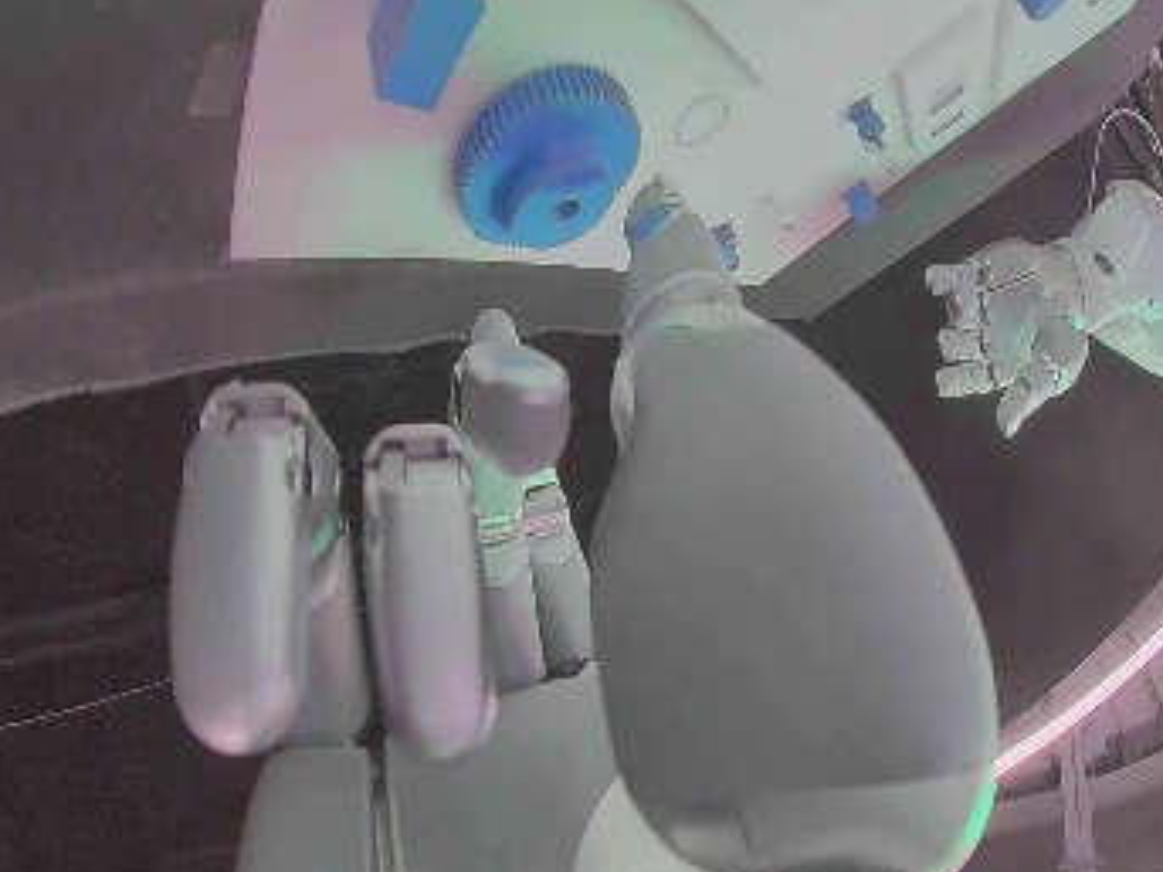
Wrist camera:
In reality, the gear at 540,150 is 2.3 inches wide.
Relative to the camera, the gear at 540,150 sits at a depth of 4.9 inches.
